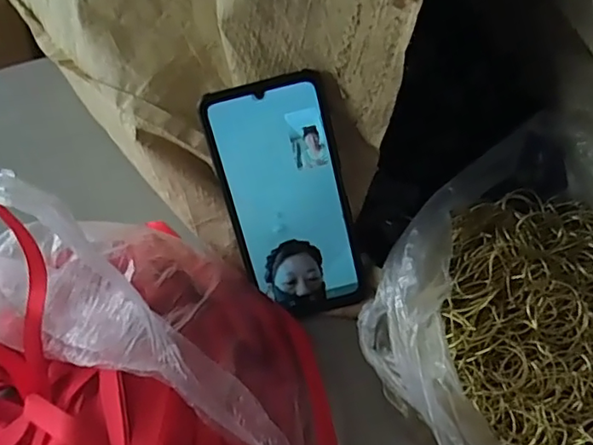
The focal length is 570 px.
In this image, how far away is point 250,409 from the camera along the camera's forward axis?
0.986 ft

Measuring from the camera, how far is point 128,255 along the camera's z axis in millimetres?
358

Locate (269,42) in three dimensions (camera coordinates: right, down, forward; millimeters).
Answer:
(-17, -114, 361)

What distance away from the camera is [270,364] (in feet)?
1.159

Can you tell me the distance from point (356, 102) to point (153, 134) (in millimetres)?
136

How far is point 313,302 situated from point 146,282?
0.421 ft

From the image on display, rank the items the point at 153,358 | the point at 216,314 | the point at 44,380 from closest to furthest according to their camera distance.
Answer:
the point at 153,358 → the point at 44,380 → the point at 216,314

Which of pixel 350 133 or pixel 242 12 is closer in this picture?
pixel 242 12

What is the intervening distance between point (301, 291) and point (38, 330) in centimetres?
17.1

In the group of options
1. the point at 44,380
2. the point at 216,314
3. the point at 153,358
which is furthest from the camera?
the point at 216,314

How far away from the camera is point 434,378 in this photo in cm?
30.0

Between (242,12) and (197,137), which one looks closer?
(242,12)

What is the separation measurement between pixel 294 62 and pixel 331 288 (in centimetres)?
16.0

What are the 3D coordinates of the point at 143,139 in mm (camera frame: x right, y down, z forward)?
(-103, -56, 386)

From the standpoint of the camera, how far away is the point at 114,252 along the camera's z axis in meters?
0.358

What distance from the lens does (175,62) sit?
0.396 meters

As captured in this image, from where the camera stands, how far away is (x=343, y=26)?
13.14 inches

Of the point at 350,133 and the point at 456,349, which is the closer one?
the point at 456,349

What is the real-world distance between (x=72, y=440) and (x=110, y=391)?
3.0 centimetres

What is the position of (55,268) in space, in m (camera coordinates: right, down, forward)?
(-0.139, 0.027, 0.334)

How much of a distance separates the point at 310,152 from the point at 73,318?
0.576 ft

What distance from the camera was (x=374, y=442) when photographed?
34.3 cm

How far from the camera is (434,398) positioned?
29.8 cm
